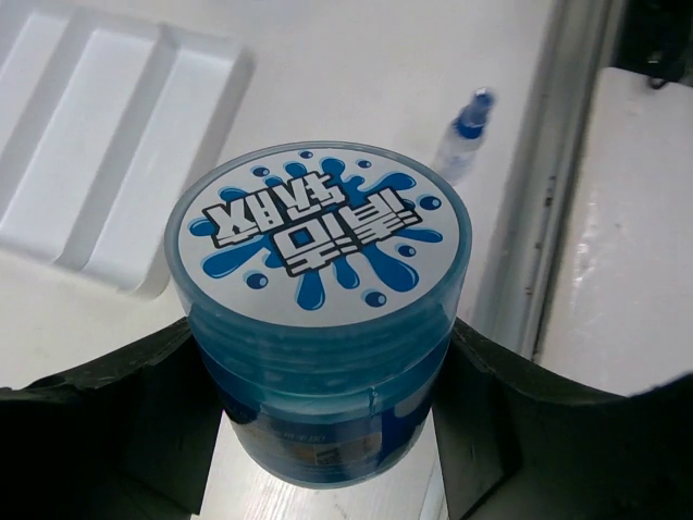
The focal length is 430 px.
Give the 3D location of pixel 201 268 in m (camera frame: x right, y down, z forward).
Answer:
(-0.027, 0.002, 0.080)

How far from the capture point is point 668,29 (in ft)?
1.466

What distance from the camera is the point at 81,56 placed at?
46.0cm

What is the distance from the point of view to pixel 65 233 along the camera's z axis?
416 mm

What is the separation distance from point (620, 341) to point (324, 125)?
1.147 ft

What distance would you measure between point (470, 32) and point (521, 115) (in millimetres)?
112

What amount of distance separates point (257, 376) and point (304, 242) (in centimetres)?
2.7

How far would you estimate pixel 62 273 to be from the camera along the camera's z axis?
0.382 metres

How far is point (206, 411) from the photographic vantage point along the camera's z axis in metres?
0.116

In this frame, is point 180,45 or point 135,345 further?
point 180,45

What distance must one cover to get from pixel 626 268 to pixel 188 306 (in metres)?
0.434

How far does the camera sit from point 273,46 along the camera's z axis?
18.22 inches

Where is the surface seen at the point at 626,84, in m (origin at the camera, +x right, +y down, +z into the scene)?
(0.291, -0.183, 0.440)

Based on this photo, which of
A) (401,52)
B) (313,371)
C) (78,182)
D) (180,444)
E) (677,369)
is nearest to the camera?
(313,371)

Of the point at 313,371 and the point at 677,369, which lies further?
the point at 677,369

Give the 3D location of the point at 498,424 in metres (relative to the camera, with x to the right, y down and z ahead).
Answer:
(0.027, 0.029, 0.076)

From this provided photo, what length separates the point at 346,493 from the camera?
362mm

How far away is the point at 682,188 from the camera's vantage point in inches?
16.41

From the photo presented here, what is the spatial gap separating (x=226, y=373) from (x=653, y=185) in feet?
1.562

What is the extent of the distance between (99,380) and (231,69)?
1.345ft

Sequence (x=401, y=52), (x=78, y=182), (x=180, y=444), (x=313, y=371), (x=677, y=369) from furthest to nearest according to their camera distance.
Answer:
1. (x=401, y=52)
2. (x=78, y=182)
3. (x=677, y=369)
4. (x=180, y=444)
5. (x=313, y=371)

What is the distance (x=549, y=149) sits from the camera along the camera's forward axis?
43.8cm

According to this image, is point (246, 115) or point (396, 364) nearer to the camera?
point (396, 364)
